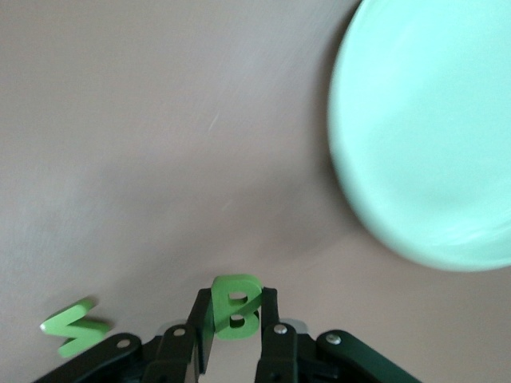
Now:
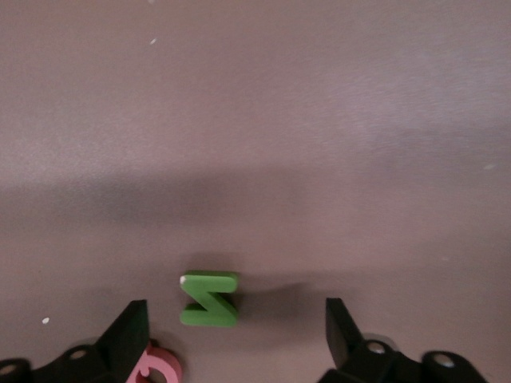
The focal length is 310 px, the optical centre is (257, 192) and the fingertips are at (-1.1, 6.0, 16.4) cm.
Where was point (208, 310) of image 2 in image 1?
[78, 337]
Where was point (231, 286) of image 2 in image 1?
[81, 311]
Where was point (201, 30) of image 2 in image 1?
out of view
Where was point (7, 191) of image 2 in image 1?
out of view
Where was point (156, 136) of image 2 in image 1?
out of view
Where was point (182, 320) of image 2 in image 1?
[62, 356]
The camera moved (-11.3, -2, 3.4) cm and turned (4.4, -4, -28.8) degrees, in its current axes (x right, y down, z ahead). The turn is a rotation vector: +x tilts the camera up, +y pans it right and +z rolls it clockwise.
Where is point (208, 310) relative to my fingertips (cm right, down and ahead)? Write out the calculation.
Match in image 1: (78, 337)
Lens distortion: small
Without the rotation = (78, 337) rotated by (-4.4, 4, 28.8) degrees = (49, 260)
Parallax in x = 49 - 208 = -159 px
Pixels from centre = 49 - 257 = -208 px
Depth = (focal length * move right - pixels from centre * move ahead) / parallax = (310 * (-11.3) - (-208) * 3.4) / (-159) = (-3503 - (-707.2)) / (-159) = -2795.8 / (-159) = 17.6 cm
Right of the camera = (x - centre x) * depth / focal length = (208 - 257) * 17.6 / 310 = -2.8 cm
Down from the camera = (y - centre y) * depth / focal length = (310 - 192) * 17.6 / 310 = 6.7 cm
From the fingertips = (right, down, depth) - fingertips = (-2.8, 6.7, 17.6) - (-1.1, 6.0, 16.4) = (-1.7, 0.7, 1.2) cm
Is that point where the fingertips would close? maybe
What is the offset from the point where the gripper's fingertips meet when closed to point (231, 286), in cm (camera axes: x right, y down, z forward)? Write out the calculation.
Match in image 1: (81, 311)
Lens distortion: small
Without the rotation = (81, 311) rotated by (-4.4, 4, 28.8) degrees = (65, 239)
Parallax in x = 65 - 231 = -166 px
Pixels from centre = 65 - 257 = -192 px
Depth = (focal length * move right - pixels from centre * move ahead) / parallax = (310 * (-11.3) - (-192) * 3.4) / (-166) = (-3503 - (-652.8)) / (-166) = -2850.2 / (-166) = 17.2 cm
Right of the camera = (x - centre x) * depth / focal length = (231 - 257) * 17.2 / 310 = -1.4 cm
Down from the camera = (y - centre y) * depth / focal length = (286 - 192) * 17.2 / 310 = 5.2 cm
From the fingertips = (right, down, depth) - fingertips = (-1.4, 5.2, 17.2) - (-1.1, 6.0, 16.4) = (-0.3, -0.8, 0.8) cm
Is that point where the fingertips would close? maybe
